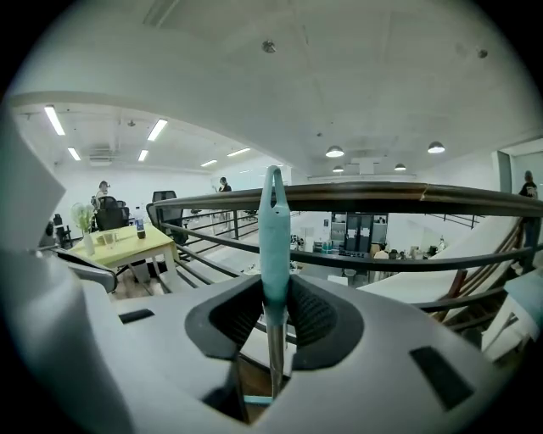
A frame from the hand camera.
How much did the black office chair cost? The photo can't show its price.
what's the gap in depth from the point at [273, 221] to point [386, 269]
Round it. 8 in farther.
how much further is point [167, 257] than point [323, 303] from the cam
Round it. Just about 24 in.
Is point [263, 291] more distant from the camera than 7.1 in? Return a boolean. False
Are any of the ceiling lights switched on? Yes, several are lit.
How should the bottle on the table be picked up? Grip it gently around its sides and keep it upright as you lift it.
